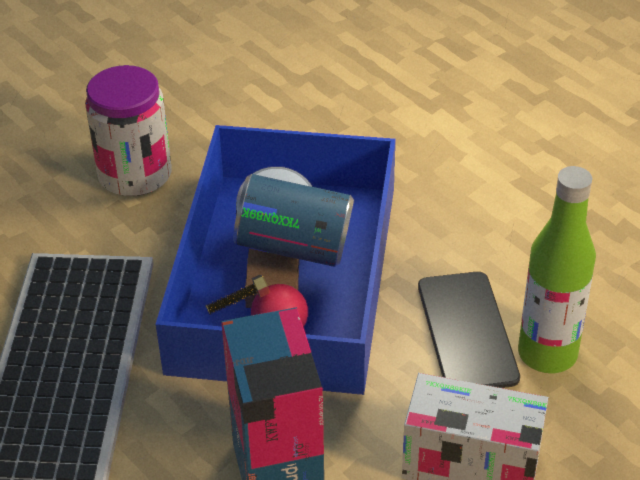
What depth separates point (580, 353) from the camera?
1.347 meters

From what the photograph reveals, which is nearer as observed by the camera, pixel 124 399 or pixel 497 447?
pixel 497 447

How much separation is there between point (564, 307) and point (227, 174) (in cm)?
45.4

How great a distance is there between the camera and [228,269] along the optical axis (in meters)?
1.434

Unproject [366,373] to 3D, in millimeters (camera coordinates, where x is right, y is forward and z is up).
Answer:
(45, 1319, -130)

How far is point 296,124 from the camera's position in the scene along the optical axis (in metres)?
1.611

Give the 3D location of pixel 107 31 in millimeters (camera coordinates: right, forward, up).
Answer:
(-276, 1753, 271)

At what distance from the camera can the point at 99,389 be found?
130.0 centimetres

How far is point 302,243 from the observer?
1.329m

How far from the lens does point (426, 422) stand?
1186 mm

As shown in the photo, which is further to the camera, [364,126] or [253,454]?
[364,126]

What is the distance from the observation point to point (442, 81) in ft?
5.469

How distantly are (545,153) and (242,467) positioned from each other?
57.6 cm

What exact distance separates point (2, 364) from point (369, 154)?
1.493 ft

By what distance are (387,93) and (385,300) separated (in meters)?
0.348

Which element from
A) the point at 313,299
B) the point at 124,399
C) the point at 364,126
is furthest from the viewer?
the point at 364,126

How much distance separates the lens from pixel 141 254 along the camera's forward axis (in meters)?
1.456

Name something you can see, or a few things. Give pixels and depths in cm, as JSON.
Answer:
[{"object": "phone", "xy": [468, 329], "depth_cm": 136.1}, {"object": "box", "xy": [471, 431], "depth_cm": 117.8}]
